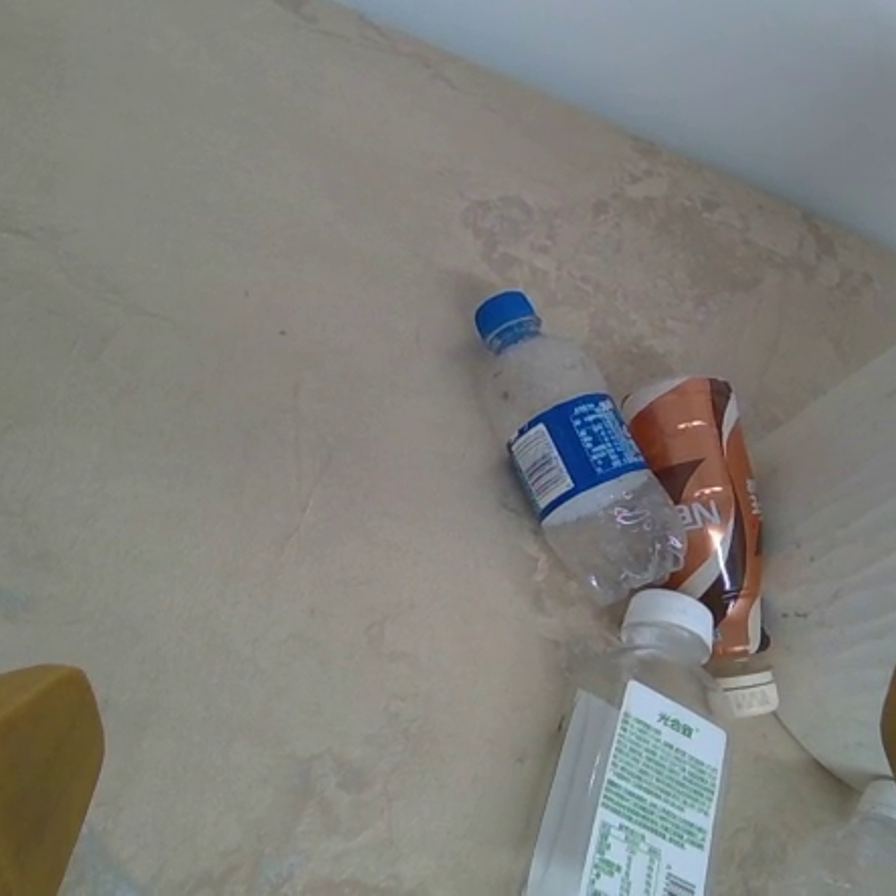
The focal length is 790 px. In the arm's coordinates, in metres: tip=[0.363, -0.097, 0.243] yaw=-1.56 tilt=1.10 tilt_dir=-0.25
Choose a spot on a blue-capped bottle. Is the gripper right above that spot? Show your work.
Blue-capped bottle: at (577, 472)
Where the gripper would land: (169, 836)
Error right in the image ≈ 0.134 m
Error up in the image ≈ 0.146 m
Image right, in the arm's axes = (cos(yaw), sin(yaw)) = (cos(-1.56), sin(-1.56)) = (0.011, -1.000)
Image up, in the arm's axes = (-sin(yaw), cos(yaw)) = (1.000, 0.011)
Move = error right * image right + error up * image up = 0.134 * (0.011, -1.000) + 0.146 * (1.000, 0.011) = (0.147, -0.132) m
New position = tip + move = (0.363, -0.097) + (0.147, -0.132) = (0.510, -0.229) m
Distance to move = sqrt(0.147^2 + (-0.132)^2) = 0.198 m
Lined up (within 0.02 m)? 0.198 >= 0.02, so no
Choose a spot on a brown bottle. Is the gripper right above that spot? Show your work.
Brown bottle: at (698, 504)
Where the gripper would land: (169, 836)
Error right in the image ≈ 0.203 m
Error up in the image ≈ 0.146 m
Image right, in the arm's axes = (cos(yaw), sin(yaw)) = (cos(-1.56), sin(-1.56)) = (0.011, -1.000)
Image up, in the arm's axes = (-sin(yaw), cos(yaw)) = (1.000, 0.011)
Move = error right * image right + error up * image up = 0.203 * (0.011, -1.000) + 0.146 * (1.000, 0.011) = (0.148, -0.201) m
New position = tip + move = (0.363, -0.097) + (0.148, -0.201) = (0.511, -0.298) m
Distance to move = sqrt(0.148^2 + (-0.201)^2) = 0.250 m
Lined up (within 0.02 m)? 0.250 >= 0.02, so no
